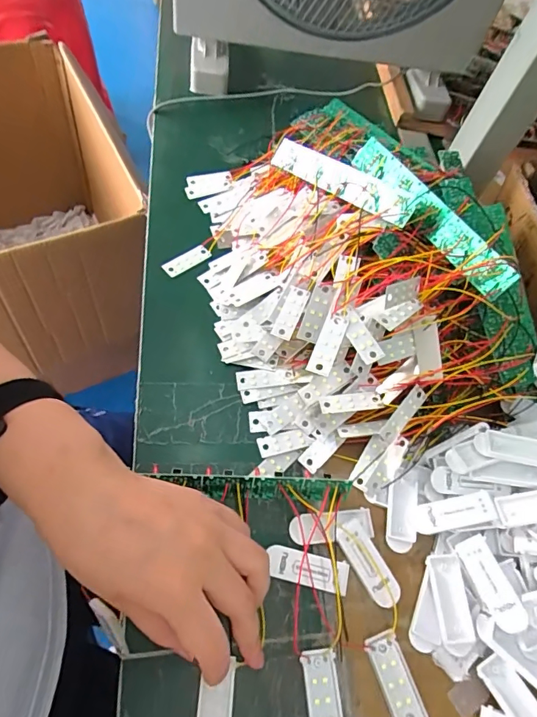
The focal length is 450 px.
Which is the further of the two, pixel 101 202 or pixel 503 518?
pixel 101 202

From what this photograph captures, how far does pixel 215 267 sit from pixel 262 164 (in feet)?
0.455

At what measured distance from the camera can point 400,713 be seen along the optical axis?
0.271m

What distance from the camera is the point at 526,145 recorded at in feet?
1.945

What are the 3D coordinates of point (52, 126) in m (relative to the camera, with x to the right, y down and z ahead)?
(-0.541, -0.580, 1.138)

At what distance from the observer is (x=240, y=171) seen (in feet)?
1.598

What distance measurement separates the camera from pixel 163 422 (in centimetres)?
34.4

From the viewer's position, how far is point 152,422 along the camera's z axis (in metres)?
0.342

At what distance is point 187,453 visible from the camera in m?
0.336

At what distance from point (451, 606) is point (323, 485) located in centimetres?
11.2

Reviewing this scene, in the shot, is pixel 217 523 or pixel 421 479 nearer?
pixel 217 523

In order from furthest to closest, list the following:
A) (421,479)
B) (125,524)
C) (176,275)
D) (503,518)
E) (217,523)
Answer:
1. (176,275)
2. (421,479)
3. (503,518)
4. (217,523)
5. (125,524)

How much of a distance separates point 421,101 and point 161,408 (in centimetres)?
52.4

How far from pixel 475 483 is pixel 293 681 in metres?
0.178

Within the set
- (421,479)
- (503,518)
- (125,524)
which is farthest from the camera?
(421,479)

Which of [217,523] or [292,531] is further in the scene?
[292,531]

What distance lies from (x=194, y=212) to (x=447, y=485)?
13.52 inches

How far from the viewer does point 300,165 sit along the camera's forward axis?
42.5 centimetres

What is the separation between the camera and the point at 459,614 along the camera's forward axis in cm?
29.5

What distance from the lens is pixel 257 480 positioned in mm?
314

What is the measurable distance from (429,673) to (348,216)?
0.328 metres

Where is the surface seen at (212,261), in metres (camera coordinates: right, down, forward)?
(-0.052, -0.091, 0.423)

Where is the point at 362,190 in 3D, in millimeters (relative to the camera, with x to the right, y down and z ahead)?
(76, -136, 369)
